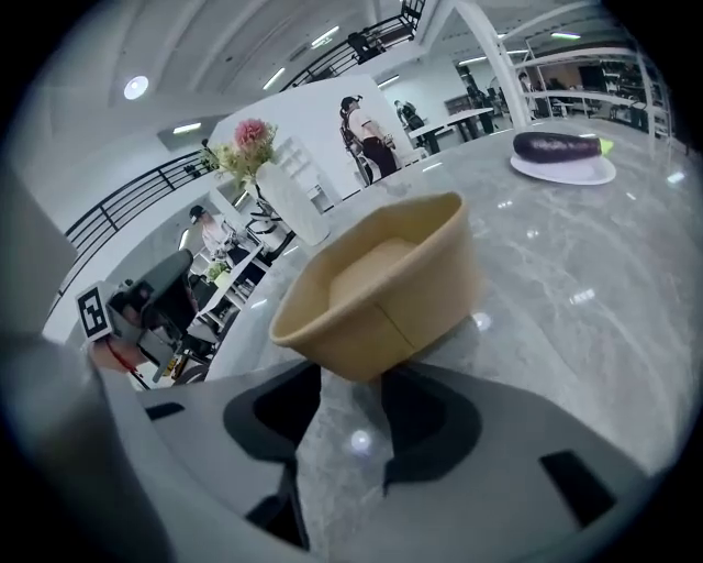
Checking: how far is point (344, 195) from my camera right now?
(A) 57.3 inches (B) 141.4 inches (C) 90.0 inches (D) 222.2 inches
B
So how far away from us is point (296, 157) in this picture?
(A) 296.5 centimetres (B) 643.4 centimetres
A
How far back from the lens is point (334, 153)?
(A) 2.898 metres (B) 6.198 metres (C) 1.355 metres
A
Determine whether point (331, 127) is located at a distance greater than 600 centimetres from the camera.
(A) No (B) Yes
A
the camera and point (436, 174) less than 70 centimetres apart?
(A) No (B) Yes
B
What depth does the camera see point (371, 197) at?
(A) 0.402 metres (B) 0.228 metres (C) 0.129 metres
A
